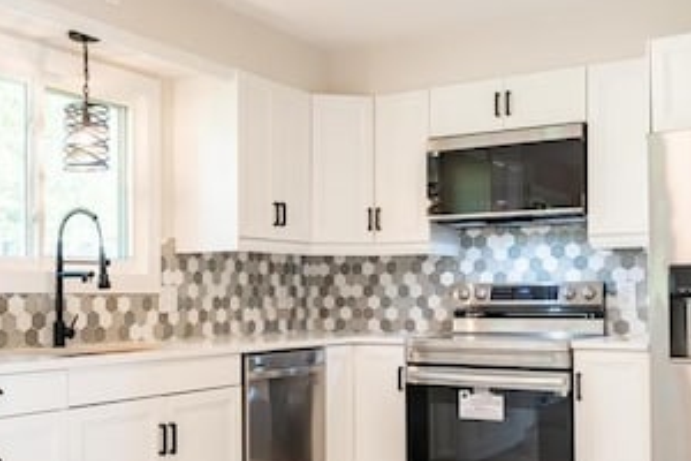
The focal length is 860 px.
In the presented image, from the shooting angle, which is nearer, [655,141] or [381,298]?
[655,141]

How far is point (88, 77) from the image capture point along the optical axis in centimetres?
366

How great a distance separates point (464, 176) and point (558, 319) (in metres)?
0.83

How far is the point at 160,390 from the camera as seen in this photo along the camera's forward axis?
3096mm

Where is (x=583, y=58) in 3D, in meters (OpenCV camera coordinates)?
(1.14, -0.82, 4.35)

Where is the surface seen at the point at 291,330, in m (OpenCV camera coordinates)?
(-0.31, 0.57, 4.85)

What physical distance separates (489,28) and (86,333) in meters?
2.57

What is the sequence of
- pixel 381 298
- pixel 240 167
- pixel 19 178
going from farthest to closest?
1. pixel 381 298
2. pixel 240 167
3. pixel 19 178

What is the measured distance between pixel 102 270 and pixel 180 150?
0.99 m

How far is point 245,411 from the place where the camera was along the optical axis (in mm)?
3508

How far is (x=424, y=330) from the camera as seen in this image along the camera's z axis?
4.70m

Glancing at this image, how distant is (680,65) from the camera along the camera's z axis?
11.9ft

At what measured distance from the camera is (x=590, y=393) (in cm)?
374

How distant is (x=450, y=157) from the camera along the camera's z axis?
4355 mm

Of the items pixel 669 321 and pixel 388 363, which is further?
pixel 388 363

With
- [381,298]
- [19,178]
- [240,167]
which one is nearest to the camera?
[19,178]

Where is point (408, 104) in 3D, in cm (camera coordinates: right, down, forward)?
(32, -64, 453)

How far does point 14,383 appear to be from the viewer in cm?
253

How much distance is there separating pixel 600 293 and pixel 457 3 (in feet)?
5.06

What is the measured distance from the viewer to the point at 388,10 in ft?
14.1

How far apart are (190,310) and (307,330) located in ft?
3.16

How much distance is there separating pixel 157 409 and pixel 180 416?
14 cm
